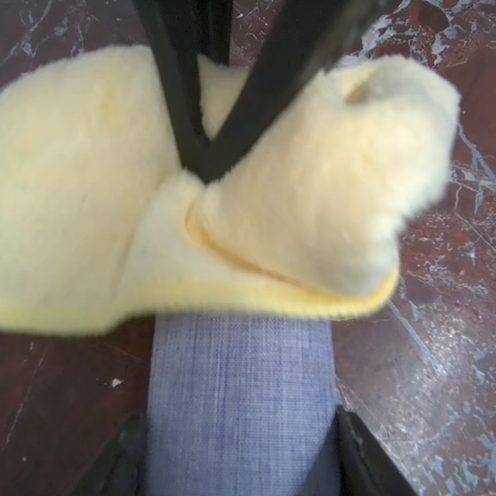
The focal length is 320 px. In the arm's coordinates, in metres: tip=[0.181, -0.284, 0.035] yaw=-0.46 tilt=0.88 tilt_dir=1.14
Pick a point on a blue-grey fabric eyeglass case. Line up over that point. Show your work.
Blue-grey fabric eyeglass case: at (237, 400)
Going straight down, the gripper lands at: (242, 431)
Gap right in the picture: about -0.002 m
Gap up in the picture: about 0.008 m
Picture right, in the arm's axes = (cos(yaw), sin(yaw)) = (cos(-0.46), sin(-0.46)) = (0.896, -0.444)
Picture up, in the arm's axes = (-sin(yaw), cos(yaw)) = (0.444, 0.896)
Move = gap right * picture right + gap up * picture up = -0.002 * (0.896, -0.444) + 0.008 * (0.444, 0.896) = (0.002, 0.008) m
Target = tip + move = (0.181, -0.284) + (0.002, 0.008) = (0.183, -0.276) m
Distance to move = sqrt(0.002^2 + 0.008^2) = 0.008 m
Lined up before the move (within 0.02 m)? 0.008 < 0.02, so yes
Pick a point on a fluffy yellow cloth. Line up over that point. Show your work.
Fluffy yellow cloth: at (183, 192)
Going straight down, the gripper lands at: (242, 431)
Gap right in the picture: about -0.018 m
Gap up in the picture: about 0.063 m
Picture right, in the arm's axes = (cos(yaw), sin(yaw)) = (cos(-0.46), sin(-0.46)) = (0.896, -0.444)
Picture up, in the arm's axes = (-sin(yaw), cos(yaw)) = (0.444, 0.896)
Move = gap right * picture right + gap up * picture up = -0.018 * (0.896, -0.444) + 0.063 * (0.444, 0.896) = (0.012, 0.064) m
Target = tip + move = (0.181, -0.284) + (0.012, 0.064) = (0.193, -0.220) m
Distance to move = sqrt(0.012^2 + 0.064^2) = 0.065 m
Lined up before the move (within 0.02 m)? 0.065 >= 0.02, so no
